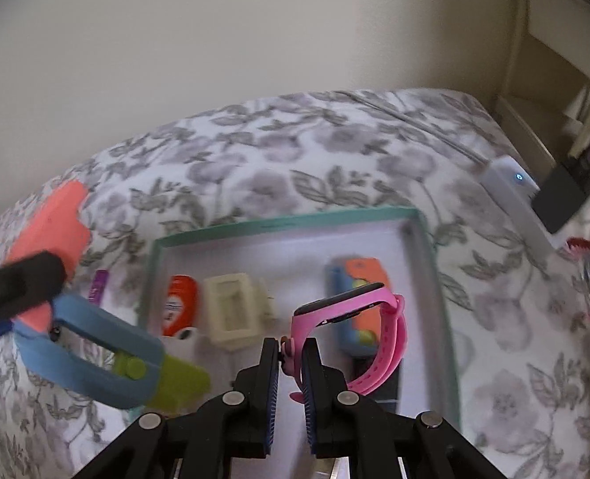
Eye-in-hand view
Query: How far away does the blue handle near <105, 356> sit from the point where this was shot?
Result: The range from the camera to the blue handle near <105, 356> is 204 mm.
Query: distance camera the spot at <85, 442>
Result: From where the picture was taken, the spot at <85, 442> is about 154 mm away.
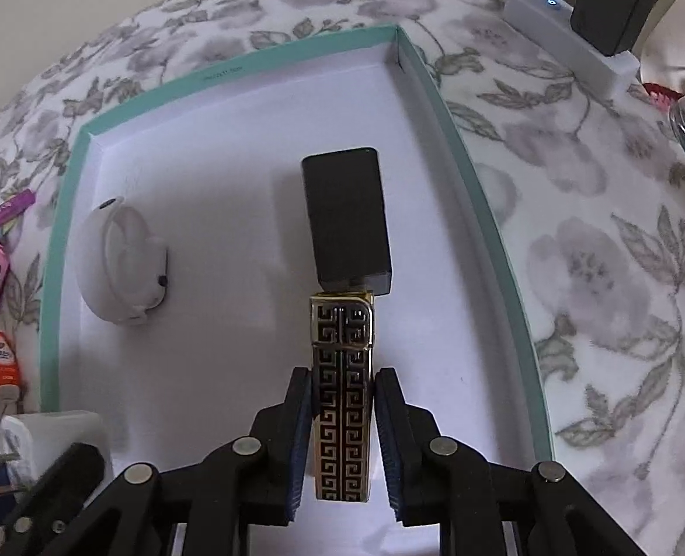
Query: How far away does the black block near <347, 217> sit from the point where this was shot?
Result: The range from the camera to the black block near <347, 217> is 129 mm.
Query: distance camera the spot at <357, 391>
Result: From where the picture was taken, the spot at <357, 391> is about 116 mm away.
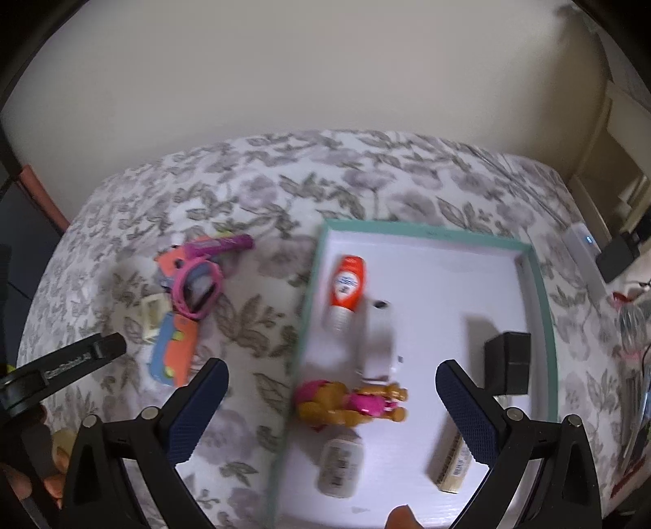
Query: How far away does the white bottle near <340, 468> sit from the point where this was shot?
Result: The range from the camera to the white bottle near <340, 468> is 130 mm.
Query: distance camera the small cream box near <454, 468>
Result: From where the picture was taken, the small cream box near <454, 468> is about 133 mm away.
